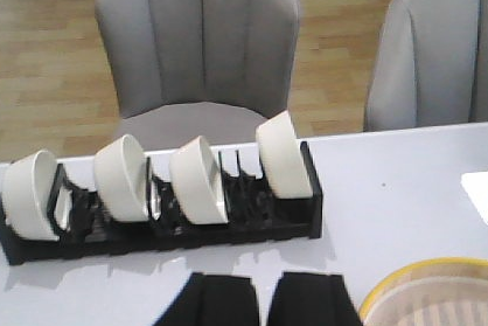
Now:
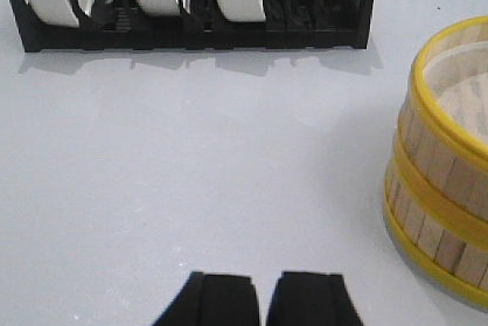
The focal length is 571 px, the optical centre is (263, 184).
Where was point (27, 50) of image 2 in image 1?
[11, 264]
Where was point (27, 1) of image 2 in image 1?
[9, 225]
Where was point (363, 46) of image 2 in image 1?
[318, 236]
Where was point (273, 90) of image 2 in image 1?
hidden
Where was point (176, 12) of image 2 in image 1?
[146, 219]
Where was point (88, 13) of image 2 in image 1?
[66, 226]
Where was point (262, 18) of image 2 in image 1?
[224, 220]
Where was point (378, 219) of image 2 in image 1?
out of view
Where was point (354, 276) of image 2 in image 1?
out of view
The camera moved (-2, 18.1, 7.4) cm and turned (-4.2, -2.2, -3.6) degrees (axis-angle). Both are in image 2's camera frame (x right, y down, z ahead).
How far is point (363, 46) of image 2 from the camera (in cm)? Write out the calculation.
Same point in image 1: (318, 236)
Lens distortion: small
With the camera's turn undone = (318, 236) rotated by (4.2, 2.2, 3.6) degrees = (338, 198)
Parallax in y = 198 - 46 = 152 px
Pixels from centre = 198 - 184 = 14 px
Depth = (focal length * move down - pixels from centre * move ahead) / parallax = (571 * 18.1 - 14 * 7.4) / 152 = (10335.1 - 103.6) / 152 = 10231.5 / 152 = 67.3 cm
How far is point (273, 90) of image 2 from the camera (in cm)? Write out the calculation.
Same point in image 1: hidden, so can't triangulate
Depth ~ 62.0 cm
